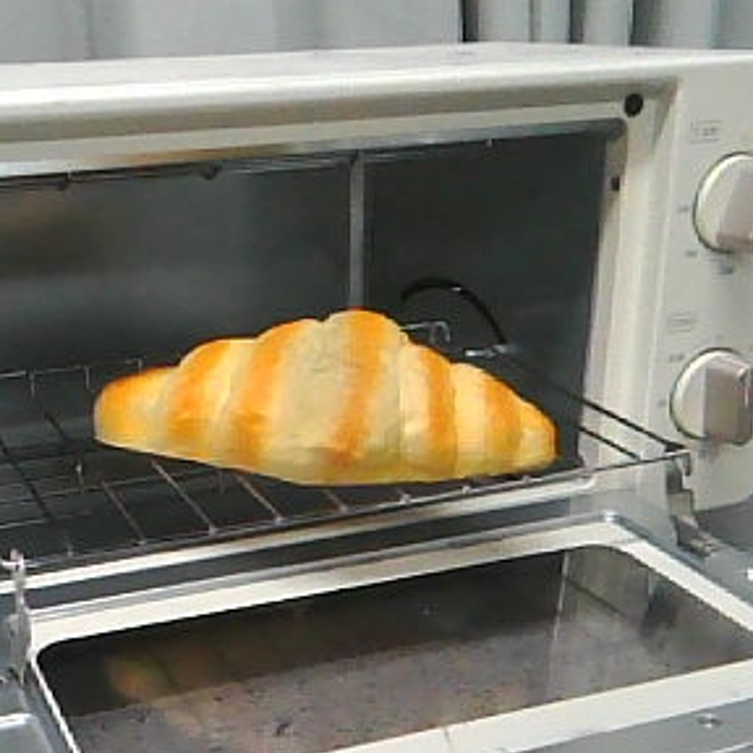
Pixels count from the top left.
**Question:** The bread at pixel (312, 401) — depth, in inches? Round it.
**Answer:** 16

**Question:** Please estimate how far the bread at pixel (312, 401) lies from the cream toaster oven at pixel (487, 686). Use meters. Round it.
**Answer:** 0.12

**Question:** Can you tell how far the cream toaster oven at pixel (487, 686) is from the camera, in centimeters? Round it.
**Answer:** 44

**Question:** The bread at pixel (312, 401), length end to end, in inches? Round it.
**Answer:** 6

